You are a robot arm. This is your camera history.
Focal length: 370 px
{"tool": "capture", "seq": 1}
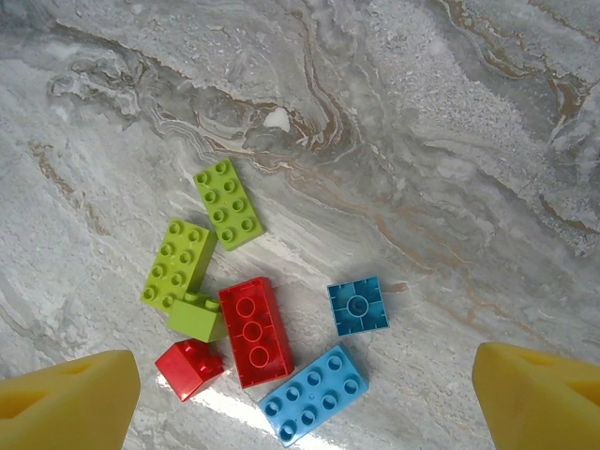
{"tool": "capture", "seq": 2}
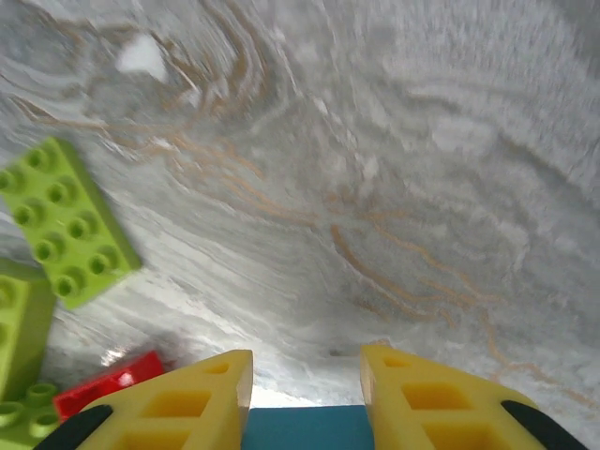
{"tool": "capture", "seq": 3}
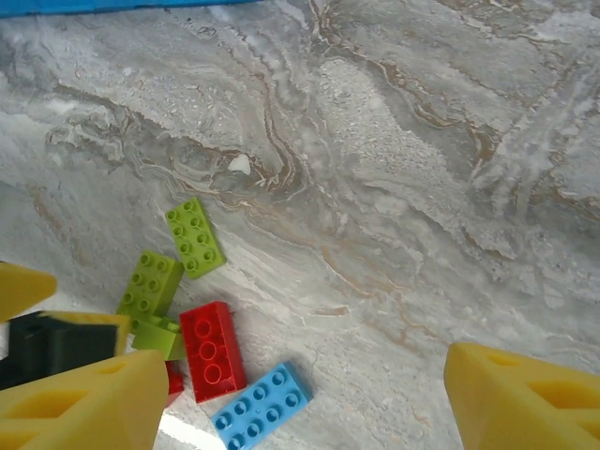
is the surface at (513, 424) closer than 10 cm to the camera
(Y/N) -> Y.
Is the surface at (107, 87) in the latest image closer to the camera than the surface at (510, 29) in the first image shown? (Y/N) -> N.
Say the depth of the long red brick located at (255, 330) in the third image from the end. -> ~23.9 cm.
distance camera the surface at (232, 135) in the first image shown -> ~28.5 cm.
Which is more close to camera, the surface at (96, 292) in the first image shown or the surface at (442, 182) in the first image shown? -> The surface at (442, 182) in the first image shown.
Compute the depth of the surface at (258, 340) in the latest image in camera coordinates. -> ~27.6 cm.
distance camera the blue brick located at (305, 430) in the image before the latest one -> ~7.9 cm.
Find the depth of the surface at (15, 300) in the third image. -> ~24.9 cm.
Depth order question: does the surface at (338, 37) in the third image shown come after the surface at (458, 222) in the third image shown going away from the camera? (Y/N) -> Y.
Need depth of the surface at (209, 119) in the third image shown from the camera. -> ~34.2 cm.
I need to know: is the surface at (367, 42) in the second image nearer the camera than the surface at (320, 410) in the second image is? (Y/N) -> N.
